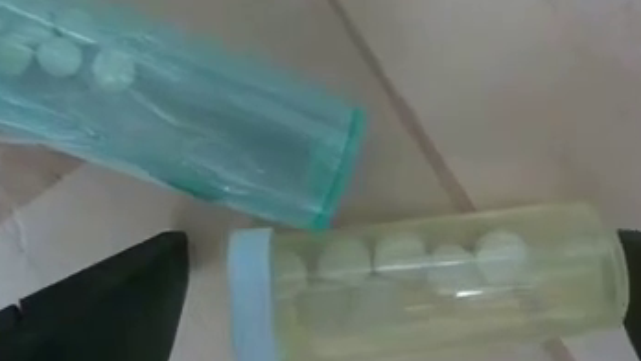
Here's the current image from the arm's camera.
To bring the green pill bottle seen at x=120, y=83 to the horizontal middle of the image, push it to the right.
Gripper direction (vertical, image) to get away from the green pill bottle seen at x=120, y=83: down.
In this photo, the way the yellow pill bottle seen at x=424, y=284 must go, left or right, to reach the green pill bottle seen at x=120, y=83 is left.
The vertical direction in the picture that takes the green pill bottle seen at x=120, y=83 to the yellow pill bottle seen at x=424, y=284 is down.
